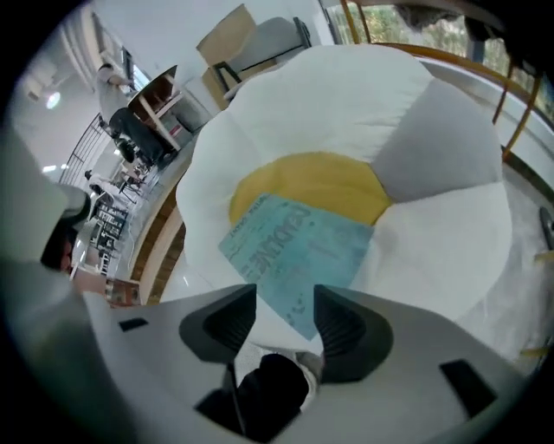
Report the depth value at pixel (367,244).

16 cm

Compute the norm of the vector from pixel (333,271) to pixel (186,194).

44 cm

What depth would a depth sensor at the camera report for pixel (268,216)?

25 cm

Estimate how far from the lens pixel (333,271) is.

16 cm

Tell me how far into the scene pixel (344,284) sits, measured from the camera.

15 cm

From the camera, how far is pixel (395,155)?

23 cm

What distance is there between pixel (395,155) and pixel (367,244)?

25 cm

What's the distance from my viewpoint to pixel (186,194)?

35 cm

